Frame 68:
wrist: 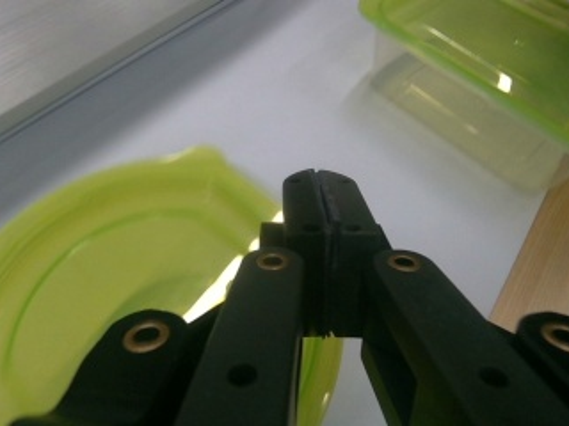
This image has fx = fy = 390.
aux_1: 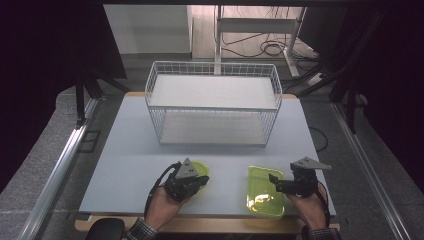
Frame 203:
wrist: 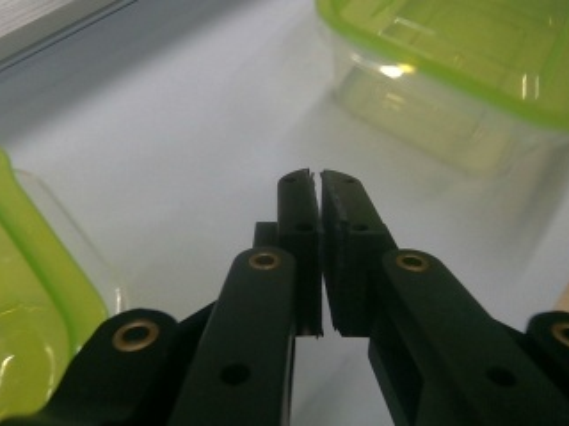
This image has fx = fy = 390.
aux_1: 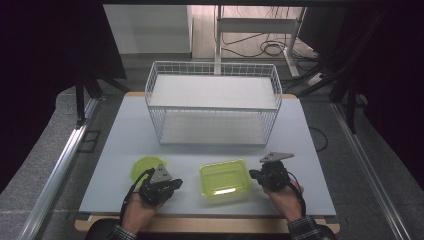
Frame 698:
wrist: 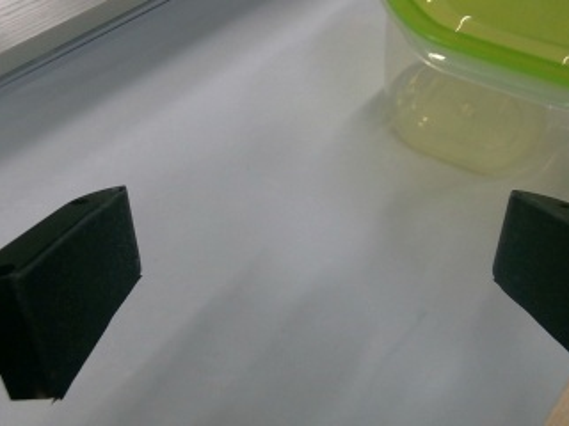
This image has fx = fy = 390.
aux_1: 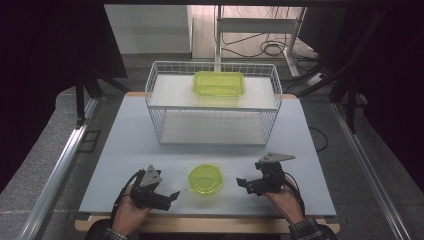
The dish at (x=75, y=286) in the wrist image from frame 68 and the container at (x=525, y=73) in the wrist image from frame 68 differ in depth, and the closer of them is the dish.
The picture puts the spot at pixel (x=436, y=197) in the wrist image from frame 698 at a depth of 15 centimetres.
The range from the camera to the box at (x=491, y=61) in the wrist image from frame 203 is 20 centimetres.
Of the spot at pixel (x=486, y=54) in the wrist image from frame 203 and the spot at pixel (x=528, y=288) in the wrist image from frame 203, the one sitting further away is the spot at pixel (x=486, y=54) in the wrist image from frame 203.
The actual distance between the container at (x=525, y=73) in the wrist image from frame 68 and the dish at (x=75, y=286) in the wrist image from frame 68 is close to 28 centimetres.
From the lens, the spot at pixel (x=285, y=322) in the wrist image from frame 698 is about 13 centimetres away.
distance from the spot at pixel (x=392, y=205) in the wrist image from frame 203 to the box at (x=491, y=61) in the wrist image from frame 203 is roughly 11 centimetres
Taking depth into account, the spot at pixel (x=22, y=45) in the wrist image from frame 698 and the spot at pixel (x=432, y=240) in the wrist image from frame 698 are 20 centimetres apart.
